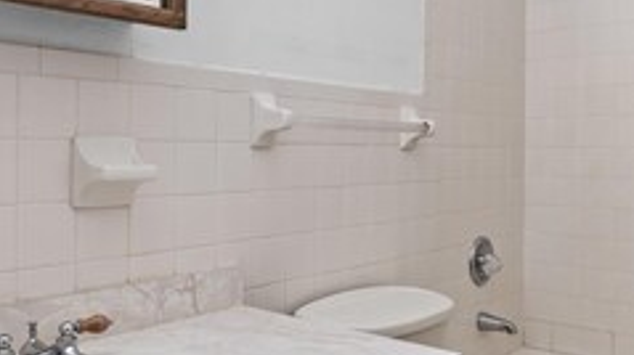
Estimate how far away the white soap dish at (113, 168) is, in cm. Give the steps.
Edges: (70, 172), (157, 172)
Real span ~ 15.4 cm
Apparent span = 157 - 70 = 87 px
Focal length ~ 740 px
Distance = focal length * real span / apparent span = 740 * 15.4 / 87 = 131.0 cm
